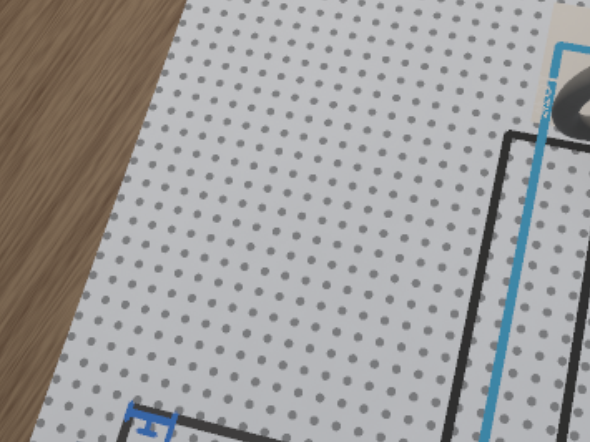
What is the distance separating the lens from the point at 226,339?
324mm

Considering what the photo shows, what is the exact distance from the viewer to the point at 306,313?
0.322 metres

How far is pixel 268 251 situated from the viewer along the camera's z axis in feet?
1.092

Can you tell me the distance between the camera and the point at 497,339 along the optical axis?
307 mm

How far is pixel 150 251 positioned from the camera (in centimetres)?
34.1

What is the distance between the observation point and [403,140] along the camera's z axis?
0.339 meters

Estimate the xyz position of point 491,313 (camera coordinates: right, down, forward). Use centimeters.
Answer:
(7.8, 3.7, 31.1)

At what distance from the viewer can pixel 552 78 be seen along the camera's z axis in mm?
338

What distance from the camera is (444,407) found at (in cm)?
30.2

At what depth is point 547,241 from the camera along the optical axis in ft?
1.037

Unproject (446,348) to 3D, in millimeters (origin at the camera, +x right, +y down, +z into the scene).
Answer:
(60, 50, 309)
